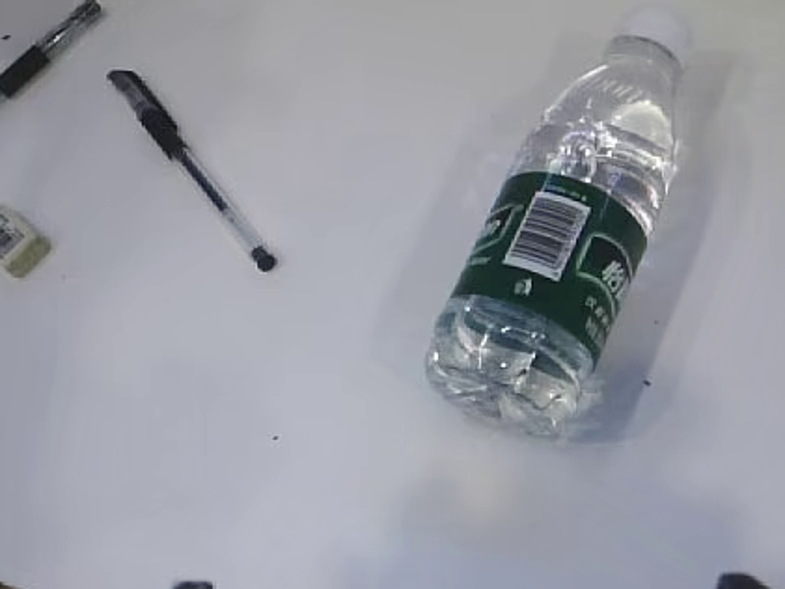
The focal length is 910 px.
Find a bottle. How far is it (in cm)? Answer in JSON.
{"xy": [564, 245], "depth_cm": 32.1}
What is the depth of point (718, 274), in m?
0.369
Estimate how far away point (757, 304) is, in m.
0.361
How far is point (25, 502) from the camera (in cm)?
39.7
